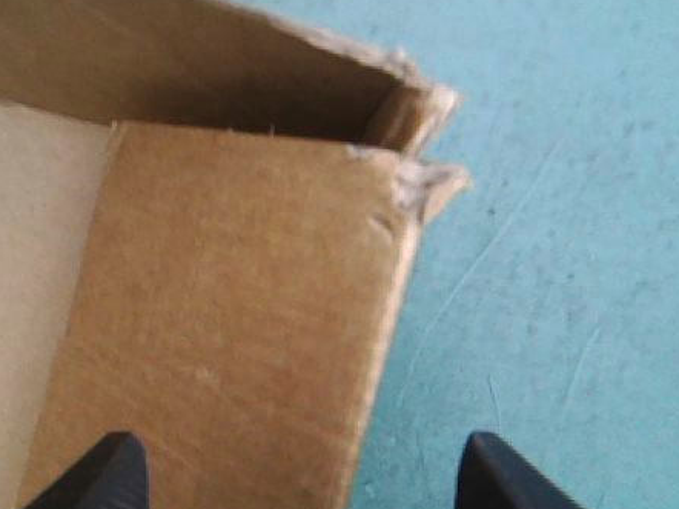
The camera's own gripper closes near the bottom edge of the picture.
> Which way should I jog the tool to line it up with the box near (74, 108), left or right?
left
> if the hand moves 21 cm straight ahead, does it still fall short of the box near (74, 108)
No
